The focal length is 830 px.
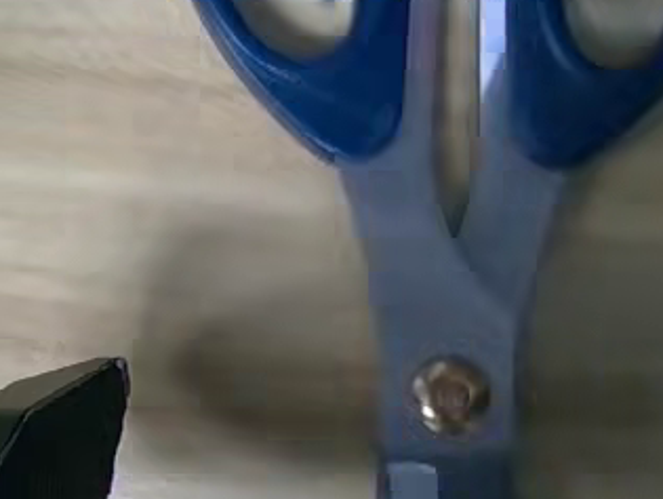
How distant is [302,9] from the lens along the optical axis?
11.3cm

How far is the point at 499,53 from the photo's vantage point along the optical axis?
107 mm

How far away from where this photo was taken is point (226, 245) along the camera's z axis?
0.369 feet

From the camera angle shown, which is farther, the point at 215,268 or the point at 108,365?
the point at 215,268

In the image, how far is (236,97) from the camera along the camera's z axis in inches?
4.51

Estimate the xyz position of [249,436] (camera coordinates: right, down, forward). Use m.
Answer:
(-0.011, 0.025, 0.109)

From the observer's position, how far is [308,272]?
0.111 metres

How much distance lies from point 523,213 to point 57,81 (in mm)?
65

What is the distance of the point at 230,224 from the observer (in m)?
0.113

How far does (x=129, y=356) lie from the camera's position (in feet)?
0.365

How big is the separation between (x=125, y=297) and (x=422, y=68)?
0.162 ft

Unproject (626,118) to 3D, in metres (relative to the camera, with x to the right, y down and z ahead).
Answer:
(0.037, -0.016, 0.105)

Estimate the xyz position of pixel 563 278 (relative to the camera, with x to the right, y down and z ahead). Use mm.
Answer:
(30, 4, 107)

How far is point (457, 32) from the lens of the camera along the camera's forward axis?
110 millimetres

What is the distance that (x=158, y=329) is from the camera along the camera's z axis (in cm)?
11.1

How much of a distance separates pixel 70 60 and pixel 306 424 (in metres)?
0.059

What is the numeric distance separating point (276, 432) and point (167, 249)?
0.029 metres

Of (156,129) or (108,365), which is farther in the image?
(156,129)
